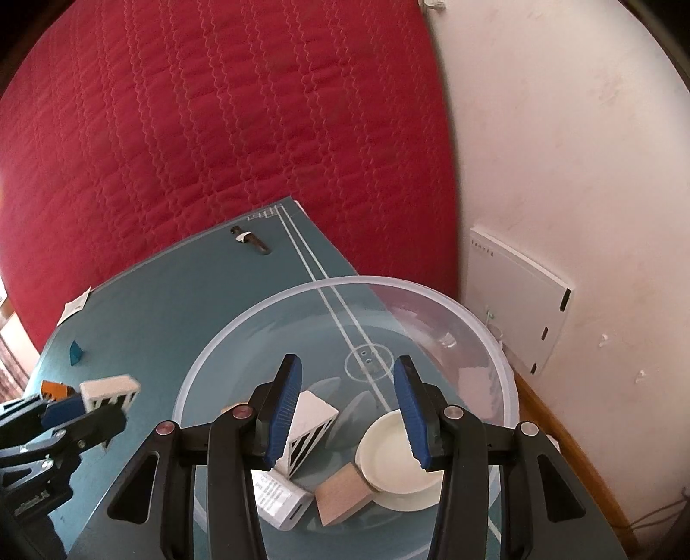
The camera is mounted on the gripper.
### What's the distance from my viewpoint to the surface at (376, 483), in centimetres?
Around 10.5 cm.

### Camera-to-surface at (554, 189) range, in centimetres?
Around 42.3 cm.

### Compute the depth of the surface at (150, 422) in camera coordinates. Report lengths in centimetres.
Around 17.6 cm.

